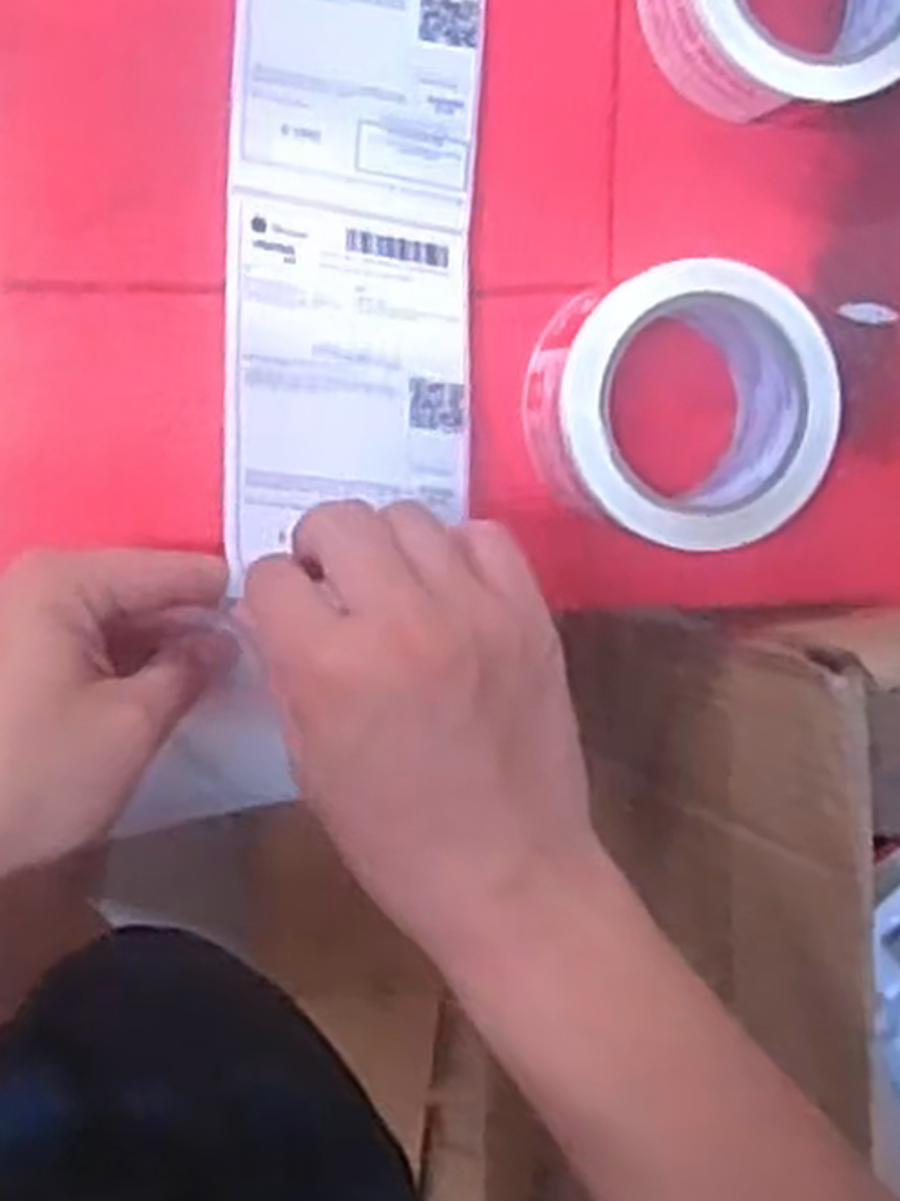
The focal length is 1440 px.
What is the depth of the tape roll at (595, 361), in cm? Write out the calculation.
Opposite edges: (522, 405), (844, 405)
Actual size ≈ 12.3 cm
Size in pixels = 844 − 522 = 322 px
Distance = focal length × actual size / size in pixels = 1440 × 12.3 / 322 = 55.0 cm
